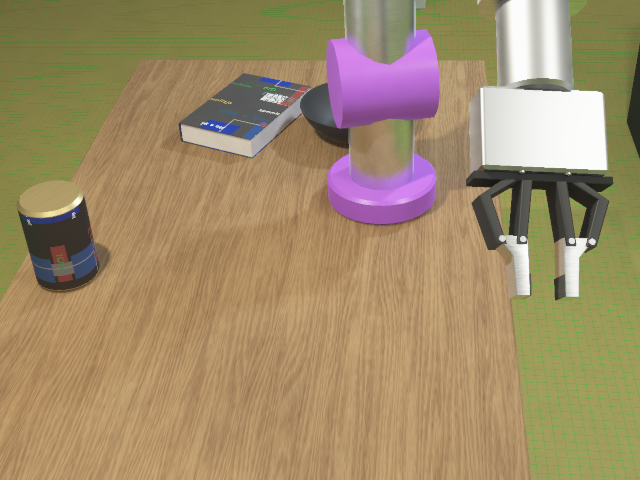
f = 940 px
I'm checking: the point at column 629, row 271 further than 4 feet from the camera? Yes.
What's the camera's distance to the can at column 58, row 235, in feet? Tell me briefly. 3.4 feet or so.
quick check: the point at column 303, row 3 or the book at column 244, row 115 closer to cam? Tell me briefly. Closer: the book at column 244, row 115
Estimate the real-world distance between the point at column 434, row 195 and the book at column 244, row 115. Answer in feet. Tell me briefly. ~1.1 feet
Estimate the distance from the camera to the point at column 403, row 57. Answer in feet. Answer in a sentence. The camera is 3.6 feet from the point at column 403, row 57.
